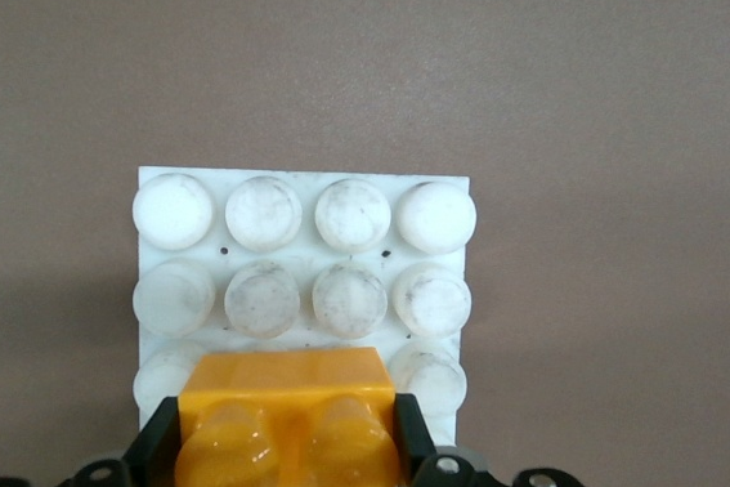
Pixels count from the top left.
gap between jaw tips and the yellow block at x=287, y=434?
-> 0.018 metres
